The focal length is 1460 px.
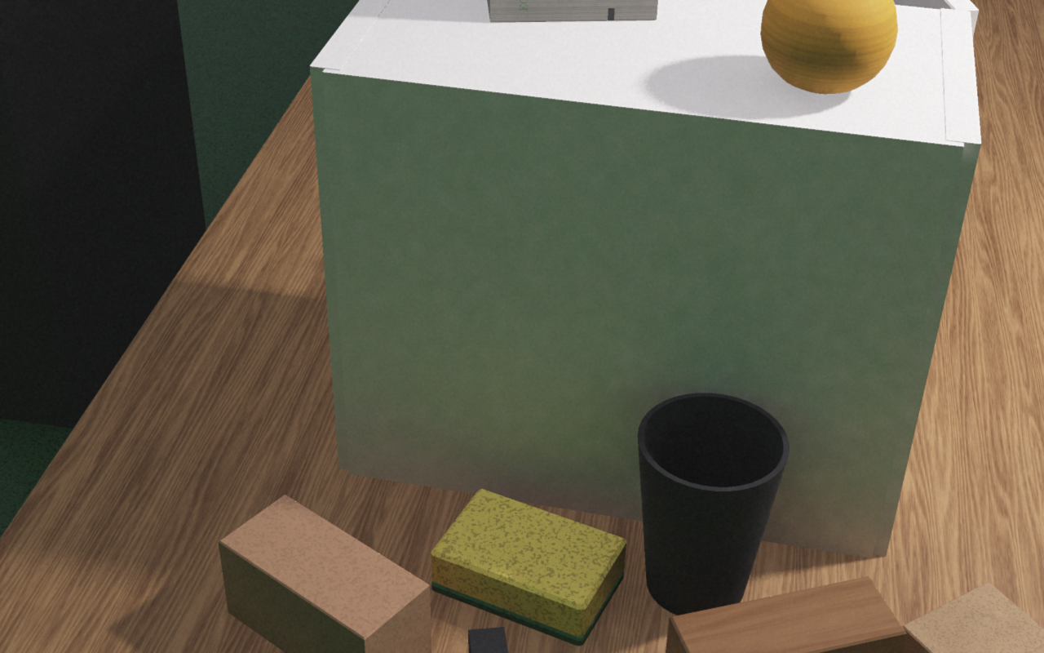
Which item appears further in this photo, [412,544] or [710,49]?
[412,544]

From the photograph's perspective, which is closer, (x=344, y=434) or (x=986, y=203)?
(x=344, y=434)

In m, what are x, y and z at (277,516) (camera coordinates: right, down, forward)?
(-0.127, 0.099, 0.761)

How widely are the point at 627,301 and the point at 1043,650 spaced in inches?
10.79

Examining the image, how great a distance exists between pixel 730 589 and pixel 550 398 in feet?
0.46

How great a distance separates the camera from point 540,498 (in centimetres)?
84.7

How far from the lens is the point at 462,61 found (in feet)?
2.38

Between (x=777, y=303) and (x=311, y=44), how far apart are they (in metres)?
2.78

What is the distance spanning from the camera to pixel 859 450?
0.78 meters

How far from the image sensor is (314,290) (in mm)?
1023

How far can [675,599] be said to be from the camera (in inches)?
30.49

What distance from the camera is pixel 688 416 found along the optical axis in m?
0.78

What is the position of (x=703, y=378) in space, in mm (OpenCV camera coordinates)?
(96, 27, 773)

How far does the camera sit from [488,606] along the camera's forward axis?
2.553 feet

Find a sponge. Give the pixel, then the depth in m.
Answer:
[528,566], 0.768 m

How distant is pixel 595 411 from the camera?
80.1 centimetres

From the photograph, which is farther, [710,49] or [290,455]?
[290,455]

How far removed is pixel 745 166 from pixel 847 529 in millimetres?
234

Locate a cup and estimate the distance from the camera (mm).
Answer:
(704,520), 726 mm
